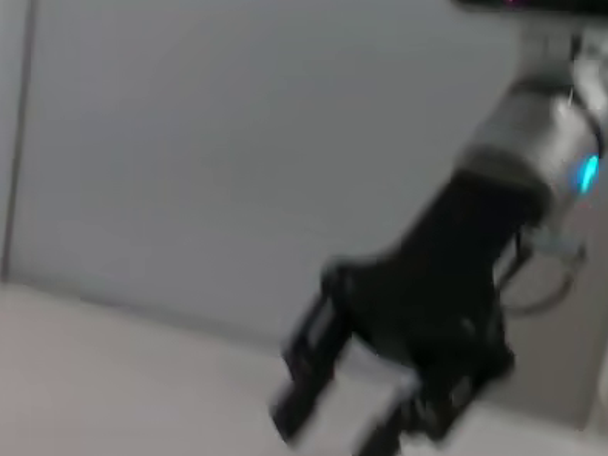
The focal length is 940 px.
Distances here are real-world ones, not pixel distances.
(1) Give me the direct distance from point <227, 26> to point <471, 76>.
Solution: That's roughly 19.9 cm.
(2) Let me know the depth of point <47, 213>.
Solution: Around 83.0 cm.
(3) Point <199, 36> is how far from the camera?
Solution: Estimated at 75.9 cm.
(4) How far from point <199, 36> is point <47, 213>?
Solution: About 20.9 cm apart.
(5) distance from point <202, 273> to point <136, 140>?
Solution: Best guess: 12.6 cm.
